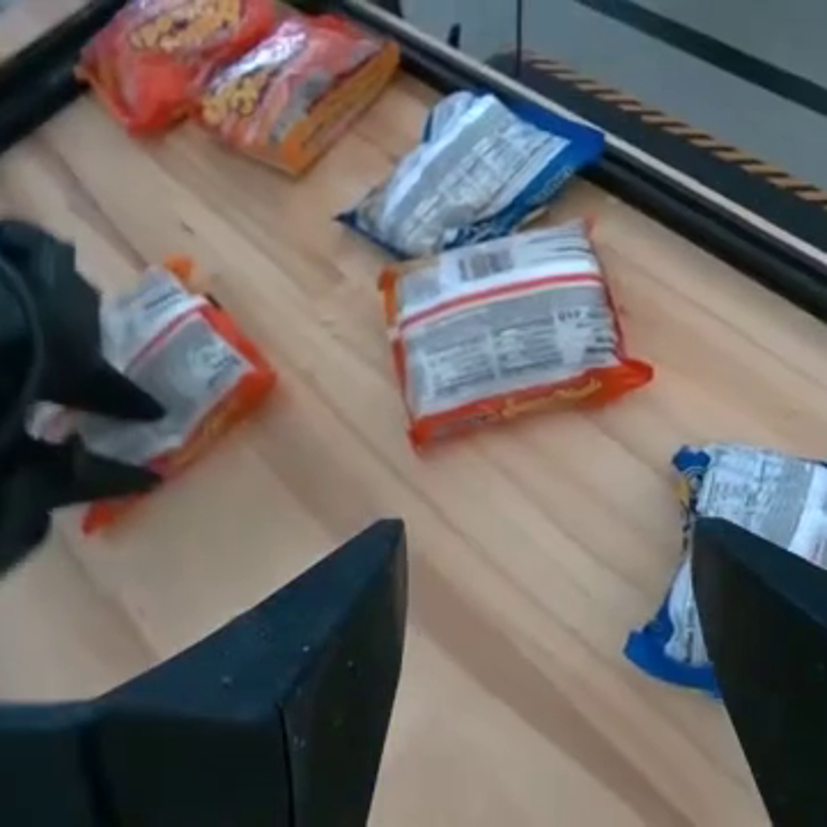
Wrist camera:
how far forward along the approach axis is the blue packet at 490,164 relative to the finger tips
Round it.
about 38 cm
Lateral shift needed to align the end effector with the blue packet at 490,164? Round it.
left: 1 cm
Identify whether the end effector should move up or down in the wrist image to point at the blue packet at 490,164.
up
